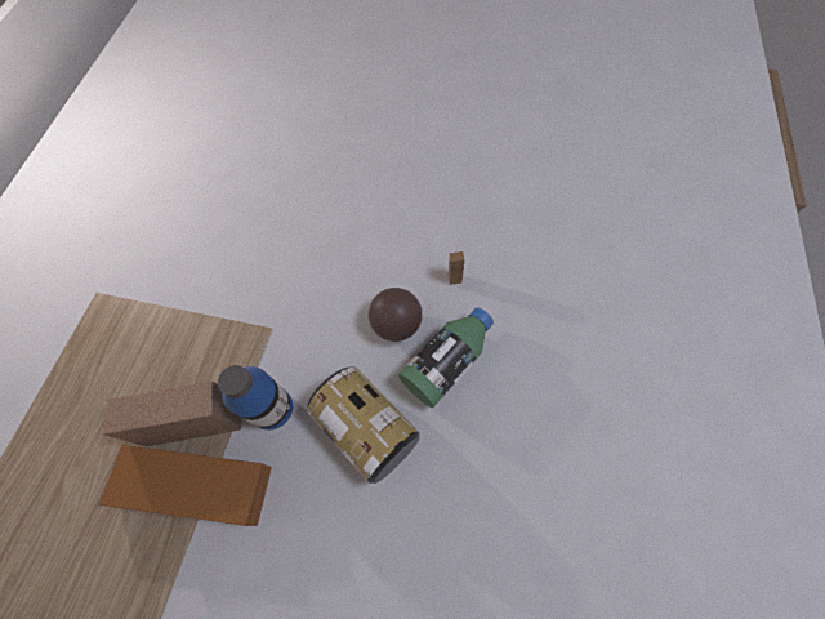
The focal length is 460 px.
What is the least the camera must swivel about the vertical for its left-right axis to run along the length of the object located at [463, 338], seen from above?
48°
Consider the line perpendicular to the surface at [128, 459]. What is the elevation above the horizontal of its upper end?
90°
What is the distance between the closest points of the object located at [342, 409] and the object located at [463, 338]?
29 mm
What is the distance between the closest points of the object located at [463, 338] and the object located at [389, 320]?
21 mm
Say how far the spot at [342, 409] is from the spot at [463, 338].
156 mm
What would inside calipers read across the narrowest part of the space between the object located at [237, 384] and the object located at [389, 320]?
125 mm
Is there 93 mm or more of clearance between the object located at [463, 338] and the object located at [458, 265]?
no
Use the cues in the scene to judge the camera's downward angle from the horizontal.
65°
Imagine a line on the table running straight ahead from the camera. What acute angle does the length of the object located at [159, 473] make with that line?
78°
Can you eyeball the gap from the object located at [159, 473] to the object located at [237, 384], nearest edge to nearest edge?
40 mm
